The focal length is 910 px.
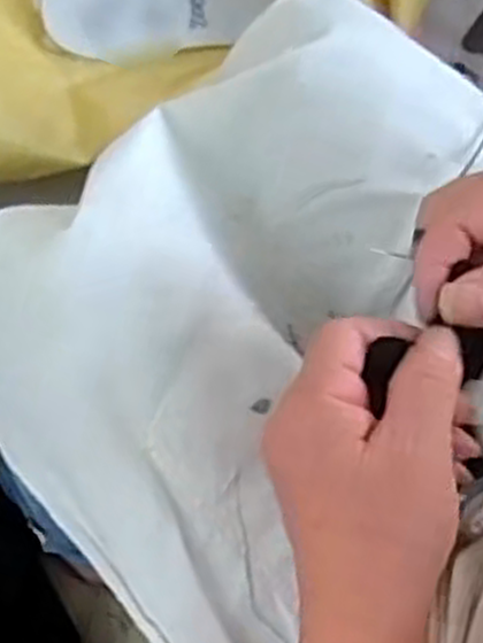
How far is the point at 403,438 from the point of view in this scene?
32.6cm

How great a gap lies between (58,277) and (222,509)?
5.34 inches

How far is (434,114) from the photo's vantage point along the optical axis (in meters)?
0.487

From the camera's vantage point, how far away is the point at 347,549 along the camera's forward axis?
319 millimetres

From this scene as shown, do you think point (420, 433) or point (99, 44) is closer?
point (420, 433)

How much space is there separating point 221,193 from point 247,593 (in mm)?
219

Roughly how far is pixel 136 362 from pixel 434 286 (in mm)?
144

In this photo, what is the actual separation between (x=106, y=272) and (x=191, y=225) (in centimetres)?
6.5

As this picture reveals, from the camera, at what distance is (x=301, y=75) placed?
48.4cm

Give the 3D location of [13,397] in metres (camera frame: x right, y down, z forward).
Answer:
(-0.119, 0.040, 0.463)

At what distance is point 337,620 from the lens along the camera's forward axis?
31.7cm

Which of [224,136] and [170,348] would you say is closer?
[170,348]

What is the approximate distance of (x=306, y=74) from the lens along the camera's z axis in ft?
1.586

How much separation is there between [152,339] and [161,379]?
2.1 cm

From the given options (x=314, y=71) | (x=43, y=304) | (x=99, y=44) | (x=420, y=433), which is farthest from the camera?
(x=99, y=44)

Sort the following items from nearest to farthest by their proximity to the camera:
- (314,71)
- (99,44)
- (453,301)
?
(453,301), (314,71), (99,44)

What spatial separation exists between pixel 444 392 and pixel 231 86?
23.2cm

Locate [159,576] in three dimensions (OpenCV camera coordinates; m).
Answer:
(-0.039, 0.122, 0.431)

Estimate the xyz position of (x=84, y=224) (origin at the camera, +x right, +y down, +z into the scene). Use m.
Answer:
(-0.079, -0.049, 0.453)

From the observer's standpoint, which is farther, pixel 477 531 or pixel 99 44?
pixel 99 44

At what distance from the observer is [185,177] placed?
506 mm

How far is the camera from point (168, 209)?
0.485 meters

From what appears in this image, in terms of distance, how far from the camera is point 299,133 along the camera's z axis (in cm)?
48.6
